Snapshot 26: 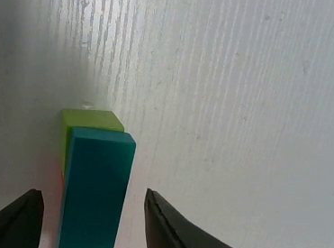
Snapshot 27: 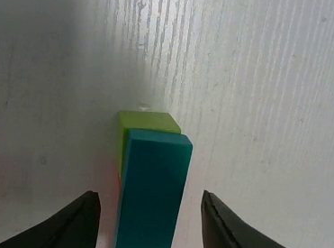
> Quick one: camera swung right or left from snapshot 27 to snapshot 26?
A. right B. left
A
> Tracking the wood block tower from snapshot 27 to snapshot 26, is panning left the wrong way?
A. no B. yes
A
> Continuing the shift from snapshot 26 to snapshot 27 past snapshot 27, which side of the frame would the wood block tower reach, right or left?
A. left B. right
B
